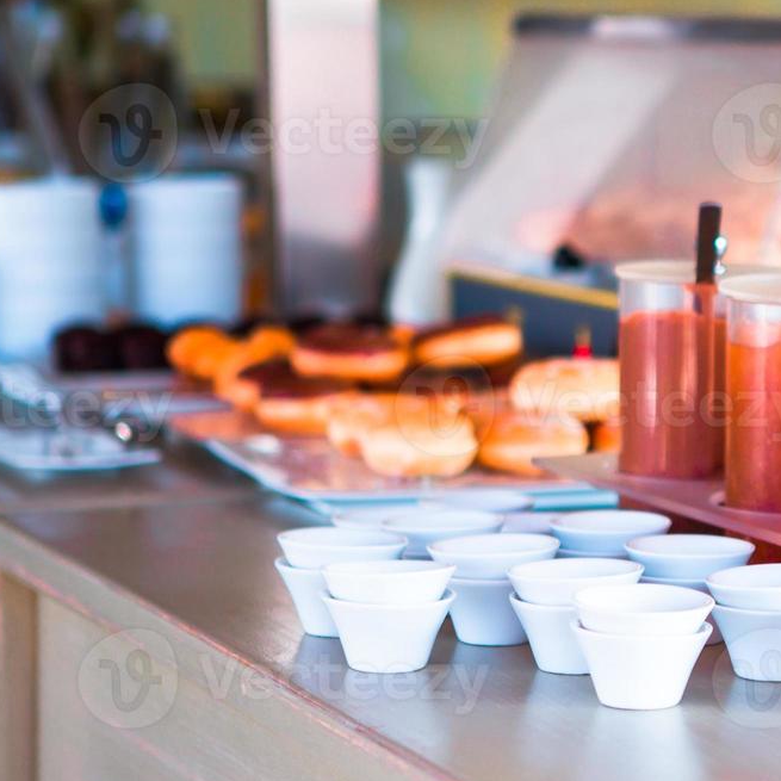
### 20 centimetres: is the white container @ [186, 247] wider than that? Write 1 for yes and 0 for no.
0

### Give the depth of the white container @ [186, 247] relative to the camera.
around 313.5 centimetres

